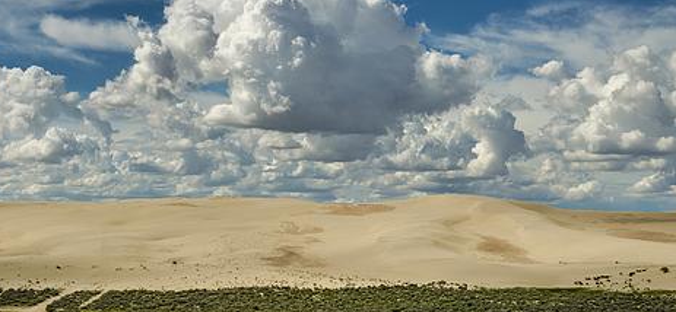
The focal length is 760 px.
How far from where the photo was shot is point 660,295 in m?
62.8

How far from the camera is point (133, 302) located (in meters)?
62.5

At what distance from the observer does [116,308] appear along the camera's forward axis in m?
58.0

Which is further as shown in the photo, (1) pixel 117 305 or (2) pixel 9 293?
(2) pixel 9 293

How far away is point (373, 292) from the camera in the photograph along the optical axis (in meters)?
68.9

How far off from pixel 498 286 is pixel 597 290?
30.5ft

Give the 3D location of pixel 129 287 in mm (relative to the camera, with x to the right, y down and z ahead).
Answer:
(-21565, 13661, 76610)

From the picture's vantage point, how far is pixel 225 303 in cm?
6009

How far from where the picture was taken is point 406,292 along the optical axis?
68200 mm

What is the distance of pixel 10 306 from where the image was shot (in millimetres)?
63747

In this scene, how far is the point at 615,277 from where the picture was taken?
76.0m

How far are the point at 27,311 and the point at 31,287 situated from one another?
19.4 metres

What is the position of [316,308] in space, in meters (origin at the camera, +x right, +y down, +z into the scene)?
(-1.66, 11.23, 55.35)

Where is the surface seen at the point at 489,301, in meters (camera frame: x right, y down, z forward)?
(11.58, 11.19, 58.71)

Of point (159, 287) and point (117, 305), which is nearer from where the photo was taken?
point (117, 305)

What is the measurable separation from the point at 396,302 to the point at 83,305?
26.1 metres

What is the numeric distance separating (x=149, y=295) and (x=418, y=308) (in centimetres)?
2827

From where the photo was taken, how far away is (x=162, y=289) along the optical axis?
2939 inches

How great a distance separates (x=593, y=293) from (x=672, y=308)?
12.1 m

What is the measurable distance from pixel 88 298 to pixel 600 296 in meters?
44.7
